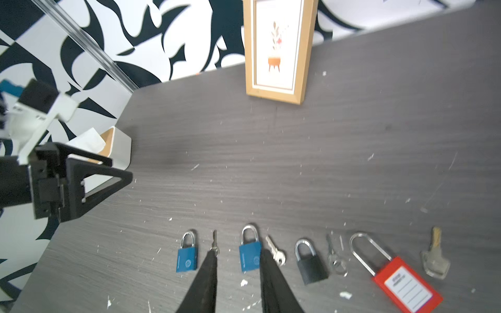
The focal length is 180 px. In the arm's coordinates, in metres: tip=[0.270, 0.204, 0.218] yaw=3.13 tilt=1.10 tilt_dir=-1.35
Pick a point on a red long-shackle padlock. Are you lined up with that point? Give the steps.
Red long-shackle padlock: at (401, 284)
Going straight down, the gripper lands at: (294, 272)
Gap right in the picture ≈ 0.115 m
Gap up in the picture ≈ -0.014 m
Picture right, in the arm's axes = (cos(yaw), sin(yaw)) = (cos(3.13), sin(3.13)) = (-1.000, 0.012)
Picture up, in the arm's axes = (-sin(yaw), cos(yaw)) = (-0.012, -1.000)
Move = gap right × picture right + gap up × picture up = 0.115 × (-1.000, 0.012) + (-0.014) × (-0.012, -1.000) = (-0.115, 0.015) m
New position = tip + move = (0.270, 0.204) + (-0.115, 0.015) = (0.155, 0.219) m
Length of the move = √((-0.115)² + 0.015²) = 0.116 m
Lined up (within 0.02 m)? 0.116 ≥ 0.02, so no
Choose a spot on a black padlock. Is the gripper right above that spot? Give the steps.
Black padlock: at (310, 261)
Going straight down, the gripper lands at: (294, 272)
Gap right in the picture ≈ 0.025 m
Gap up in the picture ≈ 0.010 m
Picture right, in the arm's axes = (cos(yaw), sin(yaw)) = (cos(3.13), sin(3.13)) = (-1.000, 0.012)
Picture up, in the arm's axes = (-sin(yaw), cos(yaw)) = (-0.012, -1.000)
Move = gap right × picture right + gap up × picture up = 0.025 × (-1.000, 0.012) + 0.010 × (-0.012, -1.000) = (-0.025, -0.010) m
New position = tip + move = (0.270, 0.204) + (-0.025, -0.010) = (0.245, 0.194) m
Length of the move = √((-0.025)² + (-0.010)²) = 0.027 m
Lined up (within 0.02 m)? 0.027 ≥ 0.02, so no
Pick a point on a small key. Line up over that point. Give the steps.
Small key: at (214, 242)
Going straight down, the gripper lands at: (294, 272)
Gap right in the picture ≈ -0.133 m
Gap up in the picture ≈ 0.044 m
Picture right, in the arm's axes = (cos(yaw), sin(yaw)) = (cos(3.13), sin(3.13)) = (-1.000, 0.012)
Picture up, in the arm's axes = (-sin(yaw), cos(yaw)) = (-0.012, -1.000)
Move = gap right × picture right + gap up × picture up = -0.133 × (-1.000, 0.012) + 0.044 × (-0.012, -1.000) = (0.132, -0.046) m
New position = tip + move = (0.270, 0.204) + (0.132, -0.046) = (0.402, 0.158) m
Length of the move = √(0.132² + (-0.046)²) = 0.140 m
Lined up to begin with (within 0.02 m)? 0.140 ≥ 0.02, so no
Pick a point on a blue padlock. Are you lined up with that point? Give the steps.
Blue padlock: at (186, 254)
Going straight down, the gripper lands at: (294, 272)
Gap right in the picture ≈ -0.177 m
Gap up in the picture ≈ 0.028 m
Picture right, in the arm's axes = (cos(yaw), sin(yaw)) = (cos(3.13), sin(3.13)) = (-1.000, 0.012)
Picture up, in the arm's axes = (-sin(yaw), cos(yaw)) = (-0.012, -1.000)
Move = gap right × picture right + gap up × picture up = -0.177 × (-1.000, 0.012) + 0.028 × (-0.012, -1.000) = (0.177, -0.030) m
New position = tip + move = (0.270, 0.204) + (0.177, -0.030) = (0.447, 0.174) m
Length of the move = √(0.177² + (-0.030)²) = 0.180 m
Lined up (within 0.02 m)? 0.180 ≥ 0.02, so no
